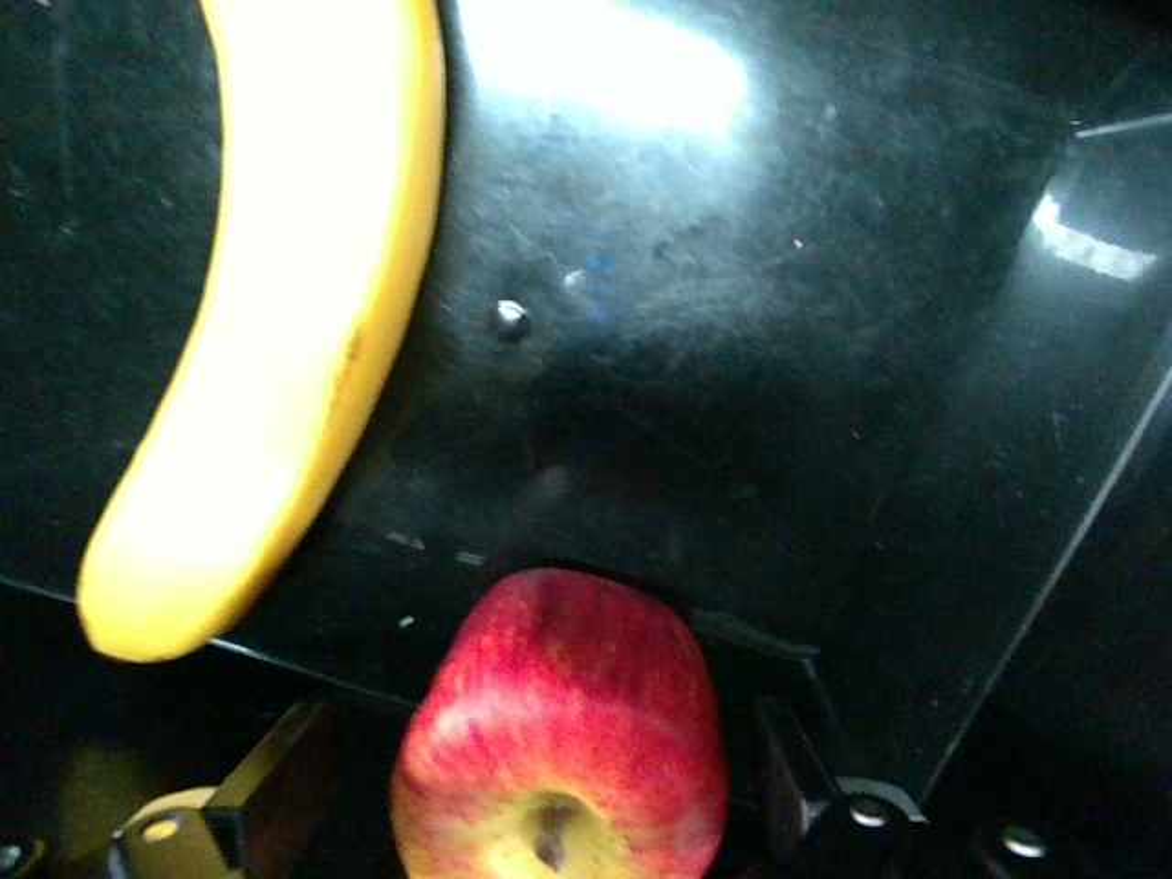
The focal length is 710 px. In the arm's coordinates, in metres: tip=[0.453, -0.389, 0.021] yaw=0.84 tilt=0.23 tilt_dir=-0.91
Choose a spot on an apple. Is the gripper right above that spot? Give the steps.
Apple: at (559, 751)
Where the gripper would land: (547, 715)
Error right in the image ≈ 0.008 m
Error up in the image ≈ 0.022 m, after correcting for the viewing angle (in raw pixels, the point is below the landing spot)
Image right, in the arm's axes = (cos(yaw), sin(yaw)) = (cos(0.84), sin(0.84)) = (0.667, 0.745)
Image up, in the arm's axes = (-sin(yaw), cos(yaw)) = (-0.745, 0.667)
Move = error right × image right + error up × image up = 0.008 × (0.667, 0.745) + 0.022 × (-0.745, 0.667) = (-0.011, 0.021) m
Goal = tip + move = (0.453, -0.389) + (-0.011, 0.021) = (0.442, -0.368) m
Distance to move = √((-0.011)² + 0.021²) = 0.024 m
Lined up (within 0.02 m)? 0.024 ≥ 0.02, so no
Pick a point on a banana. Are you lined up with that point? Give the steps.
Banana: at (332, 86)
Where the gripper would land: (547, 715)
Error right in the image ≈ -0.030 m
Error up in the image ≈ 0.132 m
Image right, in the arm's axes = (cos(yaw), sin(yaw)) = (cos(0.84), sin(0.84)) = (0.667, 0.745)
Image up, in the arm's axes = (-sin(yaw), cos(yaw)) = (-0.745, 0.667)
Move = error right × image right + error up × image up = -0.030 × (0.667, 0.745) + 0.132 × (-0.745, 0.667) = (-0.118, 0.066) m
Goal = tip + move = (0.453, -0.389) + (-0.118, 0.066) = (0.335, -0.323) m
Distance to move = √((-0.118)² + 0.066²) = 0.135 m
Lined up (within 0.02 m)? 0.135 ≥ 0.02, so no
